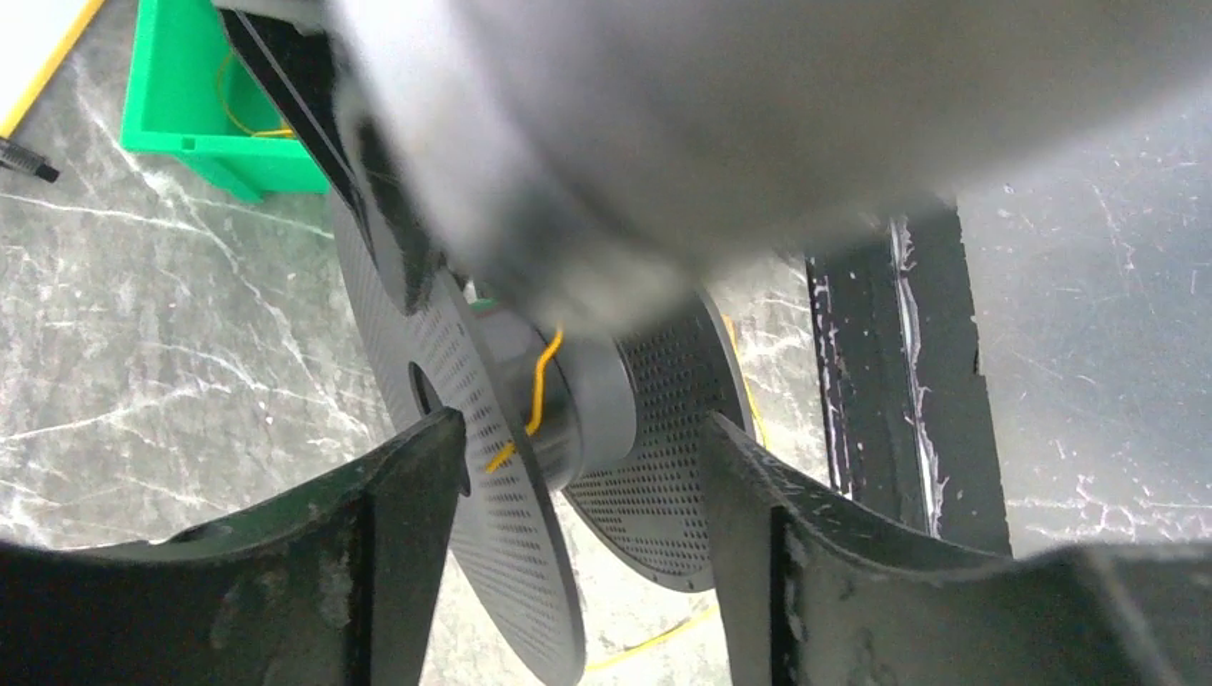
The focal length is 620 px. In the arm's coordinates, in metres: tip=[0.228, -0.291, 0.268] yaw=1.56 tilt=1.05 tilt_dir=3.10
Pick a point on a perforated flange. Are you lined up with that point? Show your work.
Perforated flange: pixel (638, 500)
Spot straight below the gripper: (575, 428)
Gap right in the picture: about 0.026 m
Gap up in the picture: about -0.028 m
Picture right, in the arm's axes = (cos(yaw), sin(yaw)) = (cos(1.56), sin(1.56)) = (0.011, 1.000)
Picture up, in the arm's axes = (-sin(yaw), cos(yaw)) = (-1.000, 0.011)
Move = gap right * picture right + gap up * picture up = 0.026 * (0.011, 1.000) + (-0.028) * (-1.000, 0.011) = (0.028, 0.026) m
New position = tip + move = (0.228, -0.291) + (0.028, 0.026) = (0.256, -0.265) m
Distance to move = sqrt(0.028^2 + 0.026^2) = 0.038 m
Lined up (within 0.02 m)? 0.038 >= 0.02, so no
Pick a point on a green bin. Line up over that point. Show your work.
Green bin: pixel (179, 125)
Spot straight below the gripper: (575, 428)
Gap right in the picture: about -0.233 m
Gap up in the picture: about 0.176 m
Picture right, in the arm's axes = (cos(yaw), sin(yaw)) = (cos(1.56), sin(1.56)) = (0.011, 1.000)
Picture up, in the arm's axes = (-sin(yaw), cos(yaw)) = (-1.000, 0.011)
Move = gap right * picture right + gap up * picture up = -0.233 * (0.011, 1.000) + 0.176 * (-1.000, 0.011) = (-0.179, -0.231) m
New position = tip + move = (0.228, -0.291) + (-0.179, -0.231) = (0.049, -0.522) m
Distance to move = sqrt((-0.179)^2 + (-0.231)^2) = 0.292 m
Lined up to begin with (within 0.02 m)? 0.292 >= 0.02, so no
